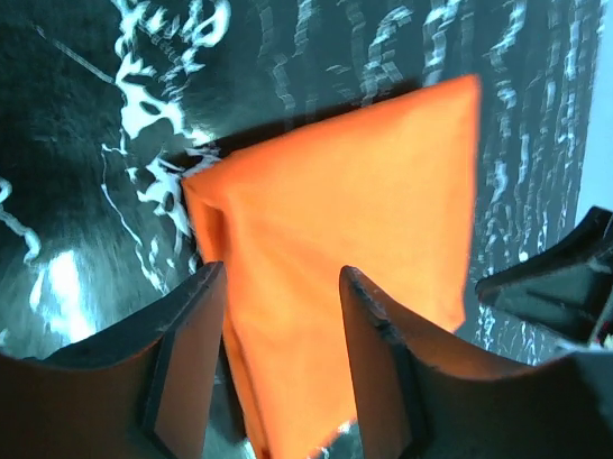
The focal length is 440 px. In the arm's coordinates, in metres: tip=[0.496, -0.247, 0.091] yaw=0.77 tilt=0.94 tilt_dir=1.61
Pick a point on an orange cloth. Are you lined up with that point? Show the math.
Orange cloth: at (367, 187)
Where the gripper would land if lowered vertically: (171, 229)
Gap right in the picture ~ 0.112 m
Gap up in the picture ~ 0.013 m
Picture right, in the arm's axes = (cos(yaw), sin(yaw)) = (cos(0.77), sin(0.77)) = (0.718, 0.696)
Picture up, in the arm's axes = (-sin(yaw), cos(yaw)) = (-0.696, 0.718)
Move = gap right * picture right + gap up * picture up = 0.112 * (0.718, 0.696) + 0.013 * (-0.696, 0.718) = (0.071, 0.087) m
Target = tip + move = (0.496, -0.247) + (0.071, 0.087) = (0.567, -0.160) m
Length of the move = sqrt(0.071**2 + 0.087**2) = 0.112 m
Lined up (within 0.02 m)? 0.112 >= 0.02, so no
